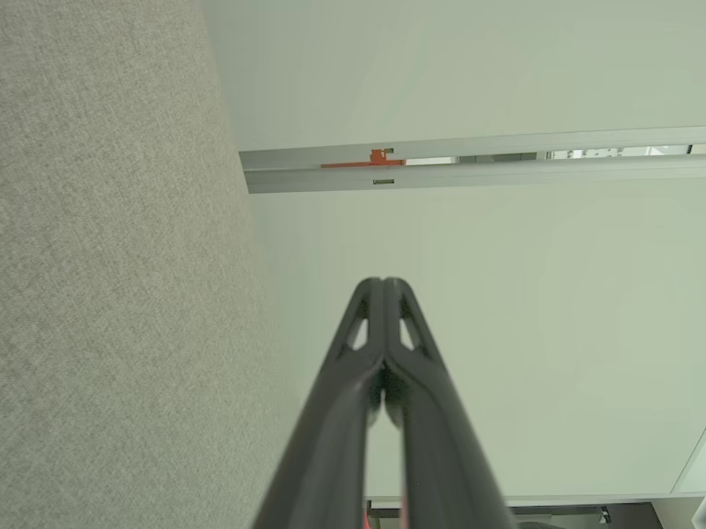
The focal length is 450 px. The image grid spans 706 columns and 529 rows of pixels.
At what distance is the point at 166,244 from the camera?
275mm

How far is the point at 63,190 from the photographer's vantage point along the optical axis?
0.649 feet

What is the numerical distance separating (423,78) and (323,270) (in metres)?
0.390

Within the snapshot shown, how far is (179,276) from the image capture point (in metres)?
0.289

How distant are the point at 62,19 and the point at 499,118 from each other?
0.610m

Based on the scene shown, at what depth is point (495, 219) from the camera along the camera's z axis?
0.773 meters

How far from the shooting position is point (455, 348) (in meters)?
0.942

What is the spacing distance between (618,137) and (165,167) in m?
0.668

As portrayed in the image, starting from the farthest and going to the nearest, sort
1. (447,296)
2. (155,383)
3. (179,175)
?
(447,296)
(179,175)
(155,383)

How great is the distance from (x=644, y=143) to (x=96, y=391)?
77.6 centimetres

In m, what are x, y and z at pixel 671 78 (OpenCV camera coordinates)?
(0.462, -0.271, 0.619)

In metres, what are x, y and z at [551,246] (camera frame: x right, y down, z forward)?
(0.358, -0.033, 0.790)

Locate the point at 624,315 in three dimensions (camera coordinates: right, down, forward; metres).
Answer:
(0.538, 0.100, 0.855)

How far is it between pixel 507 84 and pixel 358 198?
11.61 inches

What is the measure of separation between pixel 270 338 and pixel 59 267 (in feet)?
0.970

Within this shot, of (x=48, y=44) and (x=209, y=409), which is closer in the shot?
(x=48, y=44)

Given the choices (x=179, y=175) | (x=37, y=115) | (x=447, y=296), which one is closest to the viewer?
(x=37, y=115)

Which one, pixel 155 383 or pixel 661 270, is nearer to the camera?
pixel 155 383

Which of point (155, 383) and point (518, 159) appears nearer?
point (155, 383)

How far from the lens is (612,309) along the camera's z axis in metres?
0.851

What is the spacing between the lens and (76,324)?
20.3 centimetres

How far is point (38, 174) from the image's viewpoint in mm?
184

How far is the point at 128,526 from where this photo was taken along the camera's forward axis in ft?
0.760
